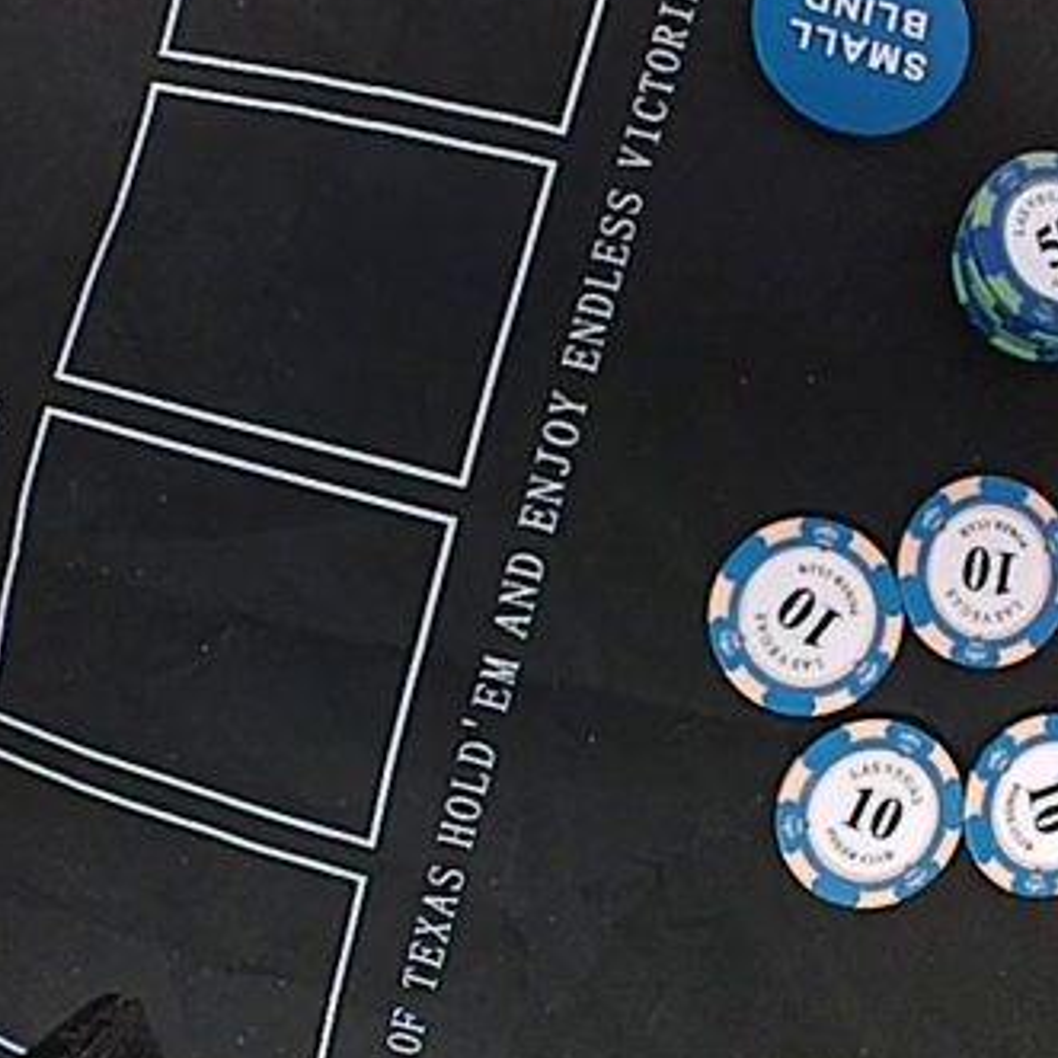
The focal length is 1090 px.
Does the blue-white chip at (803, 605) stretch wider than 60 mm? Nope
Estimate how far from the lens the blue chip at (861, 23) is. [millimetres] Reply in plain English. The camera sees the blue chip at (861, 23) at a depth of 216 mm.
